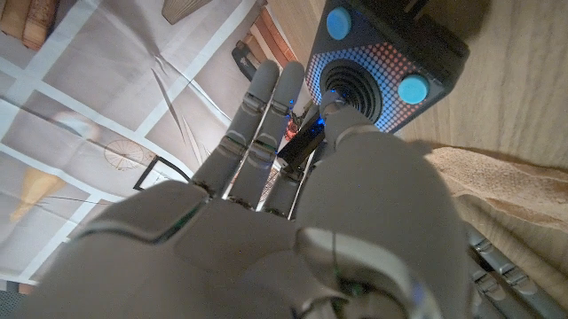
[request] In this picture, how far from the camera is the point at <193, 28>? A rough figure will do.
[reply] It's 35 centimeters away.
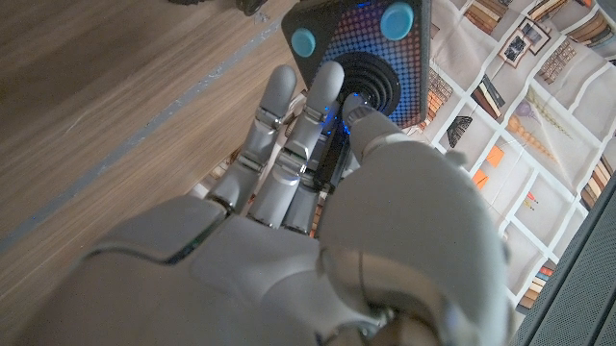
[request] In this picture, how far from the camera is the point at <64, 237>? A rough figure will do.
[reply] It's 30 centimeters away.
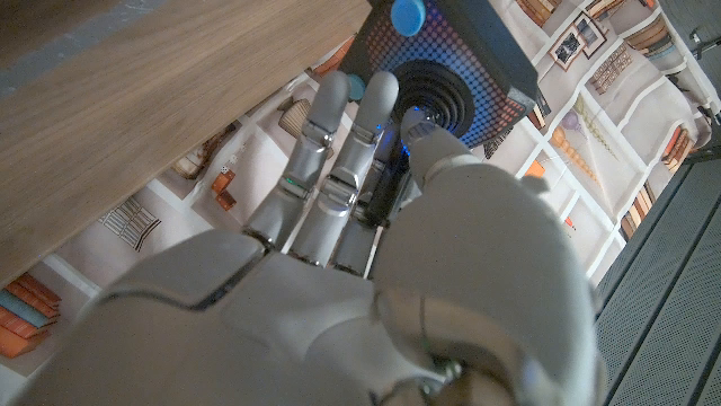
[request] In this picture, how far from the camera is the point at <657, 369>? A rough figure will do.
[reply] It's 104 centimeters away.
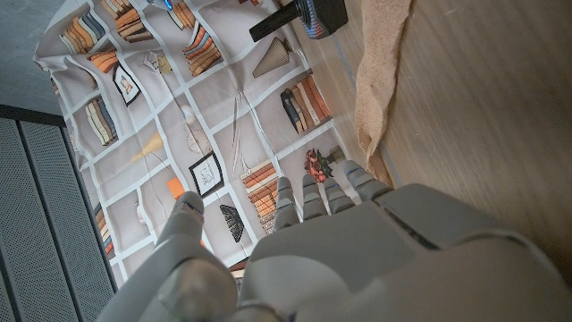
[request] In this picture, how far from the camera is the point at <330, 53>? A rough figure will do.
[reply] It's 35 centimeters away.
